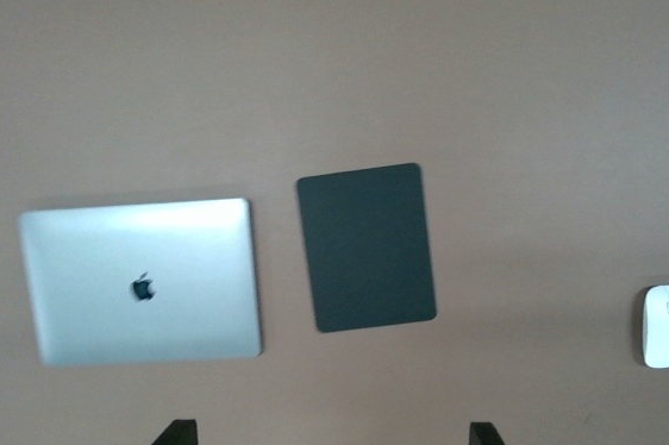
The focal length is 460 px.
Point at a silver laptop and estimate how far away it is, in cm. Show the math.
Location: (135, 283)
Opposite edges: (30, 290), (255, 276)
Span in the image = sqrt((255 - 30)**2 + (290 - 276)**2) = 225 px
True span ~ 30.8 cm
Depth = focal length * true span / span in the image = 460 * 30.8 / 225 = 63.0 cm
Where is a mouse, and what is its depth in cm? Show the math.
Location: (666, 334)
Opposite edges: (667, 286), (667, 367)
Span in the image = 367 - 286 = 81 px
True span ~ 11.0 cm
Depth = focal length * true span / span in the image = 460 * 11.0 / 81 = 62.5 cm
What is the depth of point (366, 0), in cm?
56.9
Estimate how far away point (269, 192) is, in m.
0.602
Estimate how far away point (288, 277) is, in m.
0.617
